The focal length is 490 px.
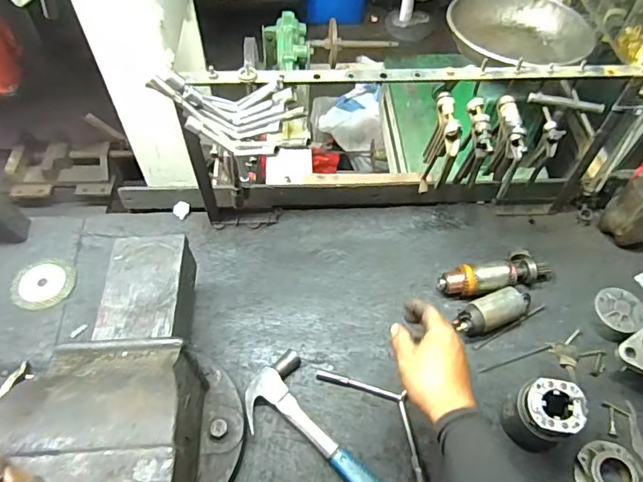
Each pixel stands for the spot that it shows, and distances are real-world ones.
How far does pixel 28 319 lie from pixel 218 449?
388mm

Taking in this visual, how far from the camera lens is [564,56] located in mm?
866

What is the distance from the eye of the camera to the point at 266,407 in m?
0.72

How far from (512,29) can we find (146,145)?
731 mm

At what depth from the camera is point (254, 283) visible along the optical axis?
2.789 feet

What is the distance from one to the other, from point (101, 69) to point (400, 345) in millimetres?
632

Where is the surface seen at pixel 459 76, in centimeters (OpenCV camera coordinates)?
(18.5, -22.1, 65.1)

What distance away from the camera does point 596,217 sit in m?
0.91

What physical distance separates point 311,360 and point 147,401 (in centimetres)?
32.3

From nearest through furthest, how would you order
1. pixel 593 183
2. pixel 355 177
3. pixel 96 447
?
pixel 96 447 → pixel 593 183 → pixel 355 177

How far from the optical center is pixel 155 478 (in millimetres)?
421

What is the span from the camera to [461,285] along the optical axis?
2.607 ft

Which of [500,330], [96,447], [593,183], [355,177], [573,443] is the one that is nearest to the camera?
[96,447]

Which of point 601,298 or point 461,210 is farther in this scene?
point 461,210

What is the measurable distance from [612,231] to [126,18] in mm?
884

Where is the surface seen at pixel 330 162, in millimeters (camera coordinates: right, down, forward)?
(30, -260, 1620)

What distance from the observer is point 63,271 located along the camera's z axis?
33.11 inches

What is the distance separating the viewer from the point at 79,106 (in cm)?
146.5

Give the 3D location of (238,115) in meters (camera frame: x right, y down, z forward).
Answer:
(-0.107, -0.164, 0.643)

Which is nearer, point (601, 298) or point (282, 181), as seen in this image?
point (601, 298)

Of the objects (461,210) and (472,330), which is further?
(461,210)

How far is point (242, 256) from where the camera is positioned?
881 mm

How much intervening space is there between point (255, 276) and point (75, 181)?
56.8cm
